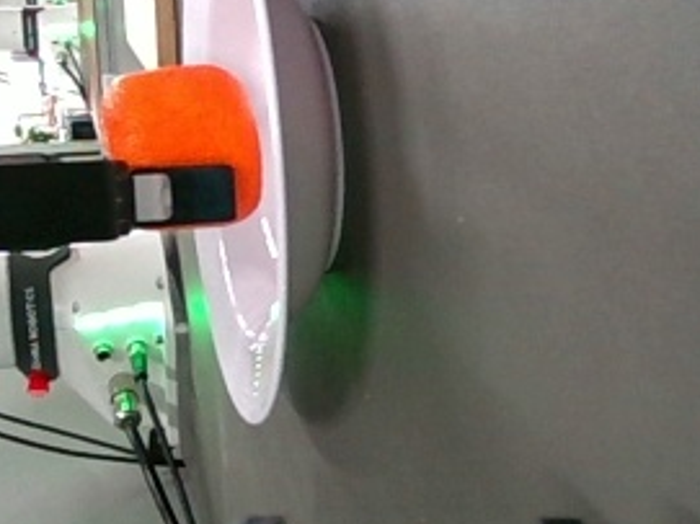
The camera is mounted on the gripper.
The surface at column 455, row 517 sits 28.3 centimeters from the camera.
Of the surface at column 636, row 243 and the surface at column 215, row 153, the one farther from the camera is the surface at column 215, row 153.
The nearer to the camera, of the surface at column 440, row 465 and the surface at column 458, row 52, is the surface at column 458, row 52.
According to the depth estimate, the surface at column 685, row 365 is 16.9 centimeters from the camera.
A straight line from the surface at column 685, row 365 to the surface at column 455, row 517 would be 13.0 centimeters long.
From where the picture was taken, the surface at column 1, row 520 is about 98.6 centimeters away.
